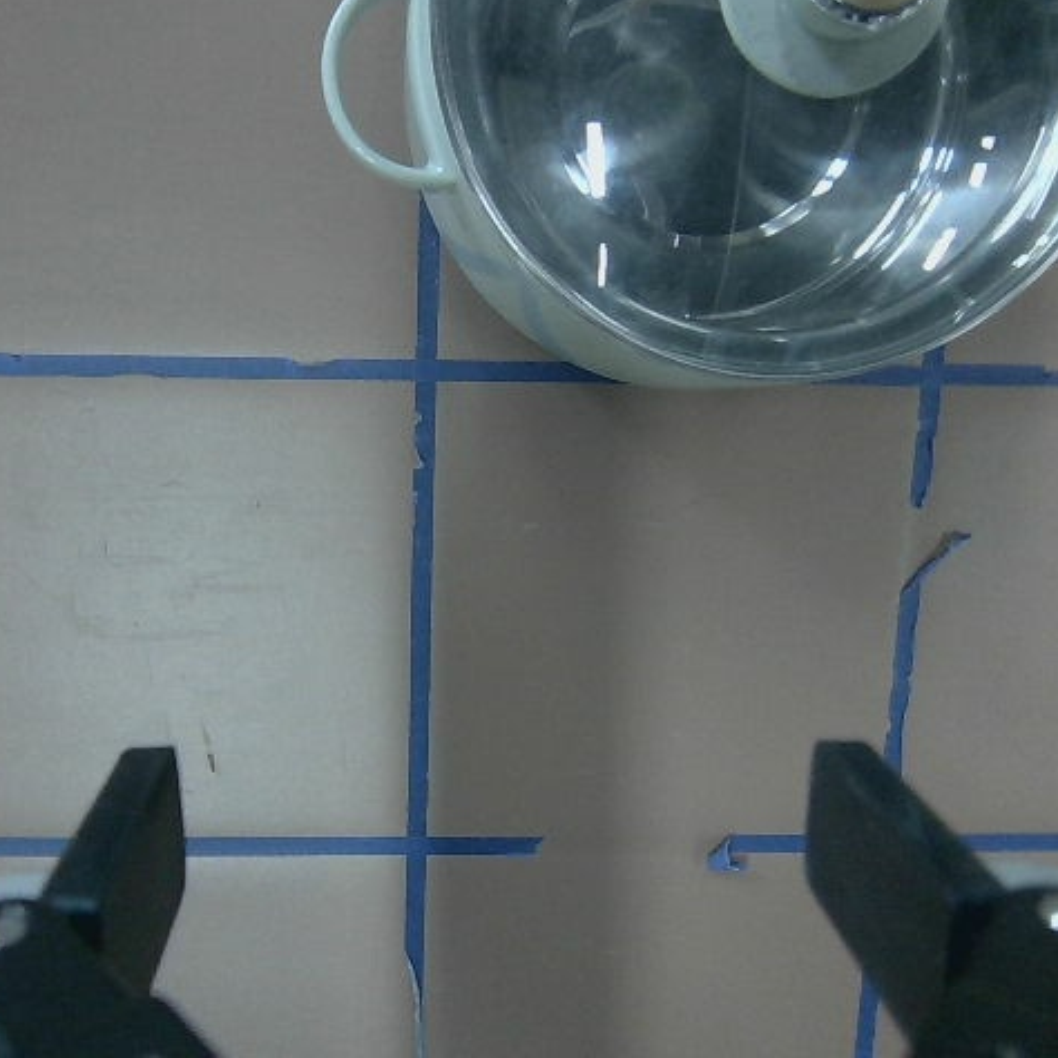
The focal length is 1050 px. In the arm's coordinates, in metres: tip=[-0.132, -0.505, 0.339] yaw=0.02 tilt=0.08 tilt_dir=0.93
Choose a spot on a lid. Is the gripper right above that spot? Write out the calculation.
Lid: at (748, 226)
Going straight down, the gripper lands at: (422, 500)
Error right in the picture ≈ 0.134 m
Error up in the picture ≈ 0.117 m
Picture right, in the arm's axes = (cos(yaw), sin(yaw)) = (cos(0.02), sin(0.02)) = (1.000, 0.020)
Picture up, in the arm's axes = (-sin(yaw), cos(yaw)) = (-0.020, 1.000)
Move = error right × picture right + error up × picture up = 0.134 × (1.000, 0.020) + 0.117 × (-0.020, 1.000) = (0.132, 0.120) m
Goal = tip + move = (-0.132, -0.505) + (0.132, 0.120) = (0.000, -0.385) m
Distance to move = √(0.132² + 0.120²) = 0.178 m
Lined up (within 0.02 m)? 0.178 ≥ 0.02, so no
